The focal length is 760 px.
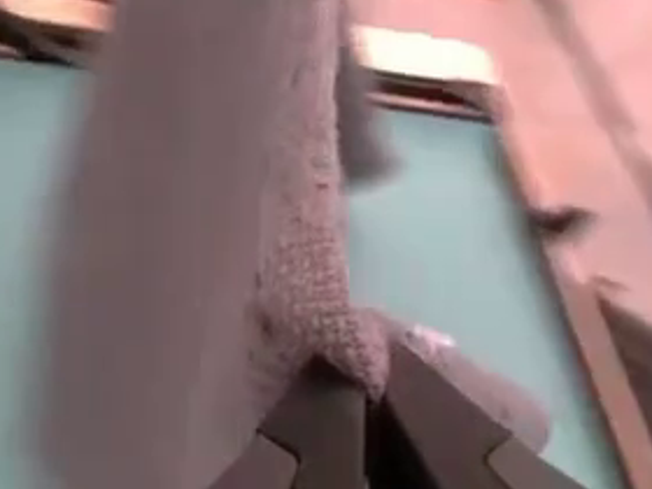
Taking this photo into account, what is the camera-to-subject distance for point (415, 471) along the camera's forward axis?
0.234 feet

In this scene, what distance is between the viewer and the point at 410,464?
0.240ft

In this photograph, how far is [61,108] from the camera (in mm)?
755

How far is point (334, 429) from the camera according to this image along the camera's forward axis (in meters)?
0.075

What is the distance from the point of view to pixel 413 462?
72mm
